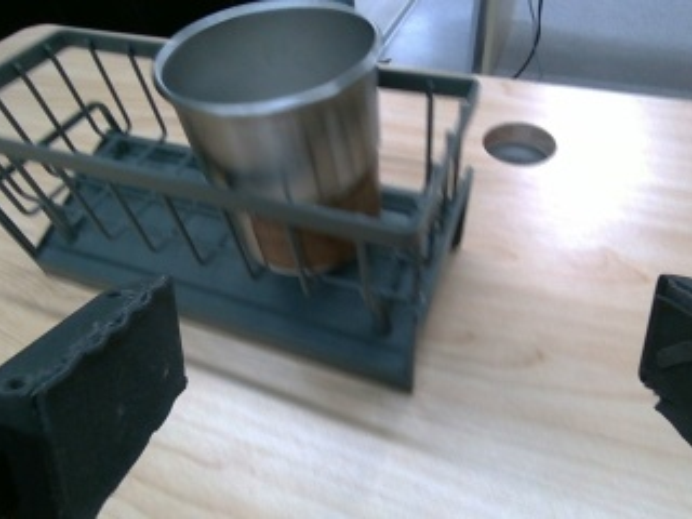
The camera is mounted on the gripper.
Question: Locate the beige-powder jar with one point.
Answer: I'd need a view that shows the beige-powder jar, and this one doesn't.

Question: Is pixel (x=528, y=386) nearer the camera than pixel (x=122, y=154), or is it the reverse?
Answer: Pixel (x=528, y=386), I think.

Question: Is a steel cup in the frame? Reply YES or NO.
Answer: YES.

